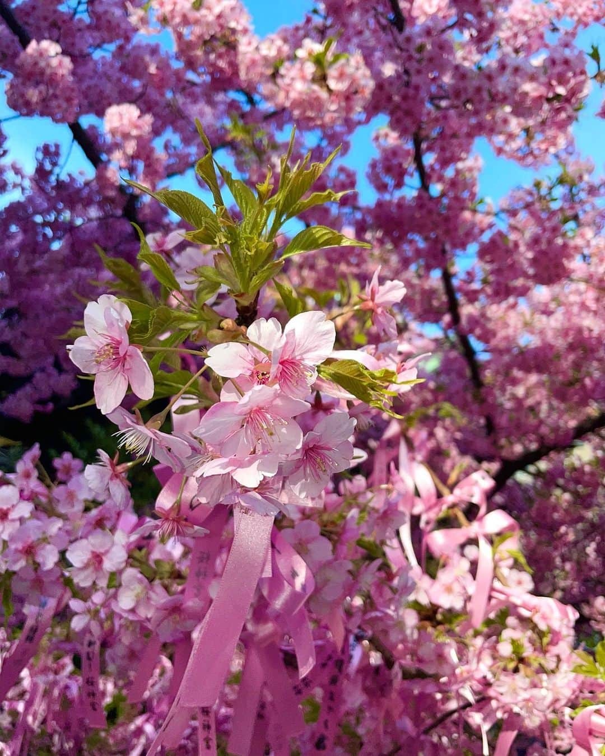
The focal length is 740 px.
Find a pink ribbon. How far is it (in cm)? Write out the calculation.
Pixel: (292, 598)
Endpoints: (275, 528), (307, 673)
Apparent size = √((307 - 275)² + (673 - 528)²) = 148 px
Physical size ≈ 5.3 cm
Distance = focal length × physical size / apparent size = 740 × 5.3 / 148 = 26.5 cm
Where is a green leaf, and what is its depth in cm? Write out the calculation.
Pixel: (184, 206)
Endpoints: (127, 181), (218, 224)
Apparent size = √((218 - 127)² + (224 - 181)²) = 101 px
Physical size ≈ 3.3 cm
Distance = focal length × physical size / apparent size = 740 × 3.3 / 101 = 24.2 cm
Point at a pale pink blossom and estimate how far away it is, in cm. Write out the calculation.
Pixel: (278, 354)
Endpoints: (212, 367), (334, 339)
Apparent size = √((334 - 212)² + (367 - 339)²) = 125 px
Physical size ≈ 3.6 cm
Distance = focal length × physical size / apparent size = 740 × 3.6 / 125 = 21.3 cm
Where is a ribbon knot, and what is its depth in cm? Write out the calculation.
Pixel: (473, 533)
Endpoints: (474, 472), (477, 626)
Apparent size = √((477 - 474)² + (626 - 472)²) = 154 px
Physical size ≈ 7.6 cm
Distance = focal length × physical size / apparent size = 740 × 7.6 / 154 = 36.5 cm
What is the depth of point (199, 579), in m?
0.278
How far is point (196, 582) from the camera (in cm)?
27.8
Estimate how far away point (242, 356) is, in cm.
21.7
